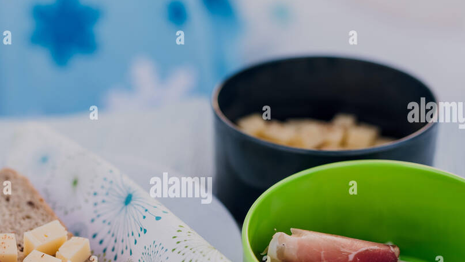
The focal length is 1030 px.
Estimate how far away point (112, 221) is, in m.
0.605
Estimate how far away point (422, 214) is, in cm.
58.7
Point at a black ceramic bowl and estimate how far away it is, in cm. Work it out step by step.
Location: (311, 101)
Edges: (215, 142), (430, 93)
Apparent size = √((430 − 215)² + (142 − 93)²) = 221 px
Actual size ≈ 14.8 cm
Depth = focal length × actual size ÷ apparent size = 1030 × 14.8 ÷ 221 = 69.0 cm
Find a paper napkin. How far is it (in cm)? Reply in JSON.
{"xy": [133, 236], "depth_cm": 58.4}
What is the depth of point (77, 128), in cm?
81.5
